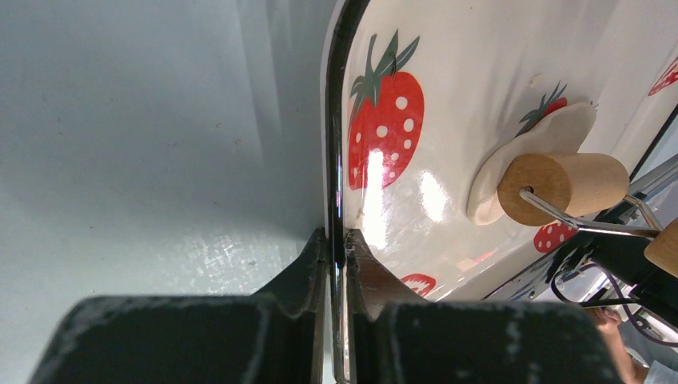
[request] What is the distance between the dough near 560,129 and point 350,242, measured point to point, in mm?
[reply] 166 mm
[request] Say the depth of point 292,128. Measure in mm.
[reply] 111 mm
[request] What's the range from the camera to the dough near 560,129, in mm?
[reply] 208 mm
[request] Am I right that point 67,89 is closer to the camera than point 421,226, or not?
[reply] yes
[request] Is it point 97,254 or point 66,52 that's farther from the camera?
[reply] point 97,254
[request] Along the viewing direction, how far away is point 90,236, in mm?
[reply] 95 mm
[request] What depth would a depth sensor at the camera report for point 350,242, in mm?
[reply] 122 mm
